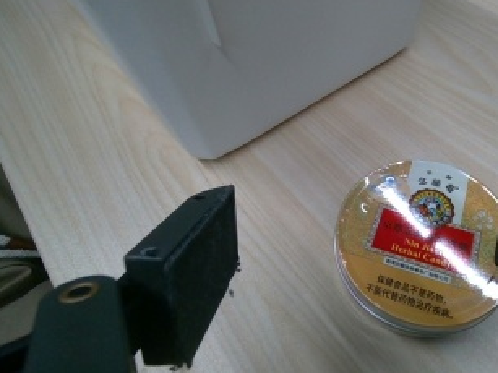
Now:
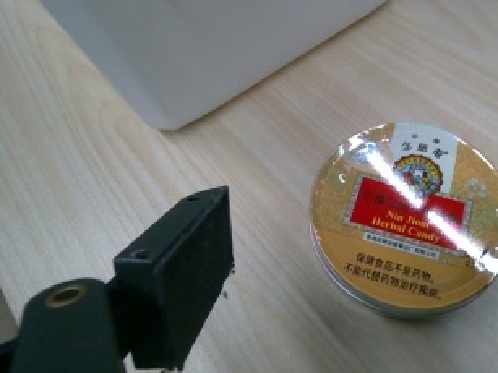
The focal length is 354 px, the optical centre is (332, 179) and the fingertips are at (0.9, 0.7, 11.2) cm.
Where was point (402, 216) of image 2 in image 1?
[418, 243]
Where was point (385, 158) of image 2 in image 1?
[403, 191]
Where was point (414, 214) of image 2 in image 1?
[428, 242]
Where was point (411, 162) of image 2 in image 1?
[426, 196]
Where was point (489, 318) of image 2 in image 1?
[496, 340]
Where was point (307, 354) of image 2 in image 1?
[329, 367]
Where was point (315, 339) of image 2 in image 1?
[336, 354]
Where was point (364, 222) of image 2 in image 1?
[384, 248]
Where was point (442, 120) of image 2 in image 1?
[453, 158]
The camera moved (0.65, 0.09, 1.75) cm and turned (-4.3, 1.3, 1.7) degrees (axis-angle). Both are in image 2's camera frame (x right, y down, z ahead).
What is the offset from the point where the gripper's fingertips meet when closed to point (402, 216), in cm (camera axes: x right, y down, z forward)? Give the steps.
Same point in image 1: (418, 243)
Lens distortion: small
Without the rotation = (418, 243) rotated by (4.3, -1.3, -1.7) degrees = (410, 213)
Shift in x = 410 - 402 = 8 px, too small to triangulate
Depth ~ 12.1 cm
Right of the camera = (x - centre x) * depth / focal length = (402 - 332) * 12.1 / 354 = 2.4 cm
Down from the camera = (y - centre y) * depth / focal length = (216 - 179) * 12.1 / 354 = 1.3 cm
From the fingertips = (right, down, depth) - fingertips = (2.4, 1.3, 12.1) - (0.9, 0.7, 11.2) = (1.5, 0.6, 0.9) cm
If I closed now, would that point be between the fingertips? maybe
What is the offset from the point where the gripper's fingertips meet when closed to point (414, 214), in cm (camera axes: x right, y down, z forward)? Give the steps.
Same point in image 1: (428, 242)
Lens distortion: small
Without the rotation = (428, 242) rotated by (4.3, -1.3, -1.7) degrees = (420, 212)
Shift in x = 420 - 414 = 6 px, too small to triangulate
Depth ~ 12.1 cm
Right of the camera = (x - centre x) * depth / focal length = (414 - 332) * 12.1 / 354 = 2.8 cm
Down from the camera = (y - centre y) * depth / focal length = (214 - 179) * 12.1 / 354 = 1.2 cm
From the fingertips = (right, down, depth) - fingertips = (2.8, 1.2, 12.1) - (0.9, 0.7, 11.2) = (1.9, 0.5, 0.9) cm
If I closed now, would that point be between the fingertips? maybe
